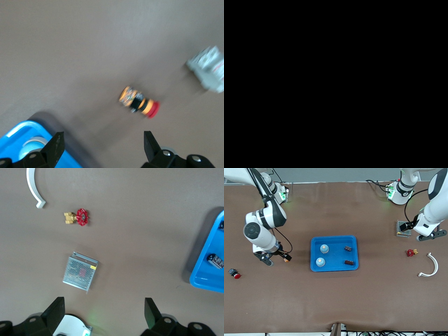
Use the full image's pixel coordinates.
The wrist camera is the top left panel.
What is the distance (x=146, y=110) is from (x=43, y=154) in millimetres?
200

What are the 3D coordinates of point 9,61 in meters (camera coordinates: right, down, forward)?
(-0.219, -0.049, 0.285)

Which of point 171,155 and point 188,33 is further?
point 188,33

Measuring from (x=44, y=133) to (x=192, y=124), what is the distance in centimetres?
32.6

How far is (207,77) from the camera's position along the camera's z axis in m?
0.25

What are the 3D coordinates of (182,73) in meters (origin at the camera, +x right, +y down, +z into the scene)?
(0.149, -0.023, 0.288)

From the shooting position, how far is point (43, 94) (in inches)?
11.67

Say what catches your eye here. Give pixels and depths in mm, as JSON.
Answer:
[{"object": "tray", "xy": [19, 131], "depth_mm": 281}, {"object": "red push button", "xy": [140, 103], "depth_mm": 267}]

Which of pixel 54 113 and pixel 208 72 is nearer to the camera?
pixel 208 72

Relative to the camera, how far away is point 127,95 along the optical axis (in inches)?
10.56

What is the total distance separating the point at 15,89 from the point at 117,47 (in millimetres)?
241

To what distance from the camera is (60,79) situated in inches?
11.48

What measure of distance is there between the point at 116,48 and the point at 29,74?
7.66 inches

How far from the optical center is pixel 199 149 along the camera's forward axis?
31.8cm

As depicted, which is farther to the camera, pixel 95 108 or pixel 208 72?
pixel 95 108

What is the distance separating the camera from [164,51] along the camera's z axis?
28.1 centimetres

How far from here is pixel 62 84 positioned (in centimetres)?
29.3

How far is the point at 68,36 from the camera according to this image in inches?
10.91
